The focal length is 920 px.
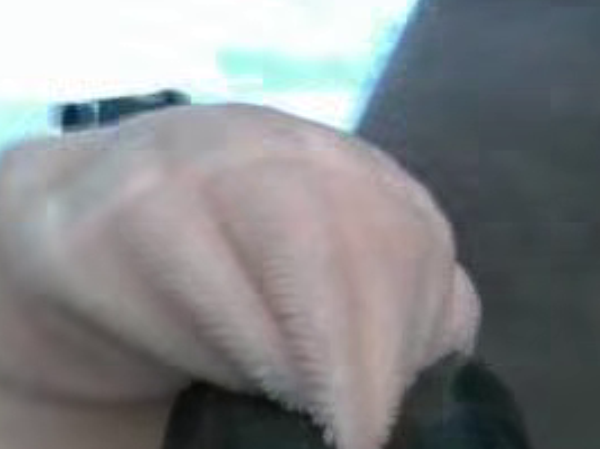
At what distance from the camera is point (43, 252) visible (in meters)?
0.090

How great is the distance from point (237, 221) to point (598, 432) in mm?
243

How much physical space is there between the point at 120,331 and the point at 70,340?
0.012 metres

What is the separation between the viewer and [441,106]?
438mm

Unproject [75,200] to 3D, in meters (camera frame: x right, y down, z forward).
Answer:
(-0.022, -0.002, 0.089)

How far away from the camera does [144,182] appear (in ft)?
0.276

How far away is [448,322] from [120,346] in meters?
0.032

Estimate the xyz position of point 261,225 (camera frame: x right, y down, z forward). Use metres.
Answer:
(-0.003, 0.000, 0.078)

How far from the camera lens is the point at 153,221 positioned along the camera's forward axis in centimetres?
8.1

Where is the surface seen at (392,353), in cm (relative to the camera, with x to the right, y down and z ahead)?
(0.8, 1.1, 7.7)

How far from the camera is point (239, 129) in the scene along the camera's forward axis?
89mm

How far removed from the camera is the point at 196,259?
0.078 metres

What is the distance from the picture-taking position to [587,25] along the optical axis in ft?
1.652

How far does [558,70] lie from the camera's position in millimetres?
457

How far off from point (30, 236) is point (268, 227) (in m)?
0.029

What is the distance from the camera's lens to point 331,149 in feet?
0.291
